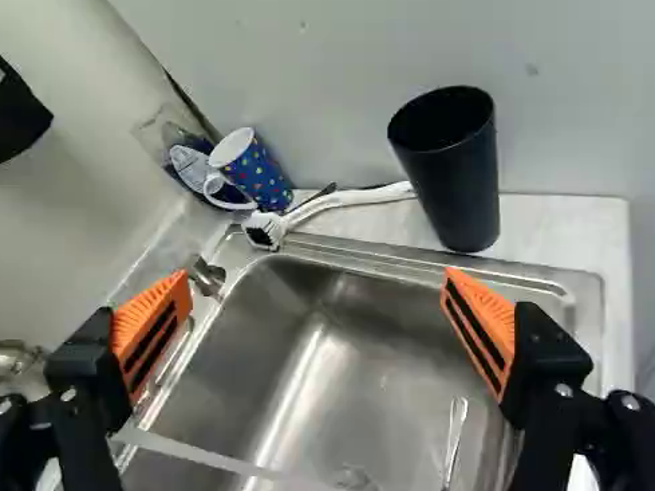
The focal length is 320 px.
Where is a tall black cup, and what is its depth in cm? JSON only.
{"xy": [450, 172], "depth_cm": 27.0}
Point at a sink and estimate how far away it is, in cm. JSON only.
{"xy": [326, 365], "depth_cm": 57.1}
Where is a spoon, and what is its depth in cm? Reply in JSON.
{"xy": [450, 460], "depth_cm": 41.8}
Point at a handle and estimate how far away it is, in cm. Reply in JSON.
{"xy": [214, 196], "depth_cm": 54.4}
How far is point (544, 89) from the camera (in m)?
0.279
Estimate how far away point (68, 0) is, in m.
0.447
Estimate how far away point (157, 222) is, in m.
0.572
